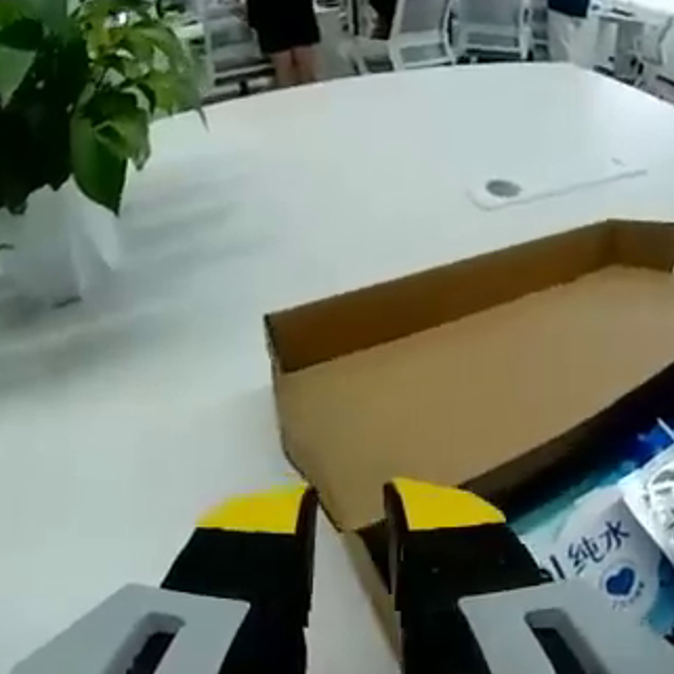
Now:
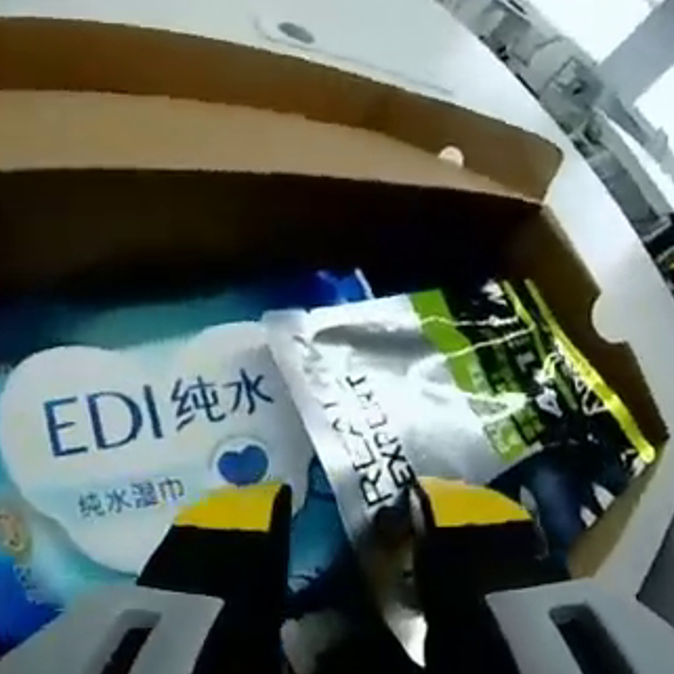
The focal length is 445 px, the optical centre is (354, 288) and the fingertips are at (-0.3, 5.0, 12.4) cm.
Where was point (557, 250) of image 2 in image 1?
out of view
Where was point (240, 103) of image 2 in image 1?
[512, 299]
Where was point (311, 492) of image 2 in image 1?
[661, 583]
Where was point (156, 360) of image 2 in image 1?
[552, 535]
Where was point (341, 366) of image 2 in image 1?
[671, 499]
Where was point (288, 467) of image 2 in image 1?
[646, 572]
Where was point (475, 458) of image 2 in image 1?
out of view
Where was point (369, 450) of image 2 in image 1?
out of view
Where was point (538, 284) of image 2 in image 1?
out of view
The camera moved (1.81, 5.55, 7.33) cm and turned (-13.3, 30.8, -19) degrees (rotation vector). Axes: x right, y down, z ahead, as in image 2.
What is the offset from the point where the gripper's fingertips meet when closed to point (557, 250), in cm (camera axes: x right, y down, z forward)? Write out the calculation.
Same point in image 1: out of view, so can't triangulate
Estimated depth ≈ 22.6 cm
Right of the camera ≈ 11.2 cm
Down from the camera ≈ -2.1 cm
From the fingertips = (right, down, depth) - fingertips = (11.2, -2.1, 22.6) - (-0.3, 5.0, 12.4) = (11.5, -7.1, 10.2) cm
Would the fingertips close on that exact spot? no
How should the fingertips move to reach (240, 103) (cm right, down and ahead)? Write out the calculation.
Same point in image 1: (512, 299)
Lens distortion: too large to triangulate
Estimated depth ≈ 25.3 cm
Right of the camera ≈ -7.1 cm
Down from the camera ≈ -11.5 cm
From the fingertips = (right, down, depth) - fingertips = (-7.1, -11.5, 25.3) - (-0.3, 5.0, 12.4) = (-6.8, -16.5, 12.9) cm
Would the fingertips close on that exact spot? no
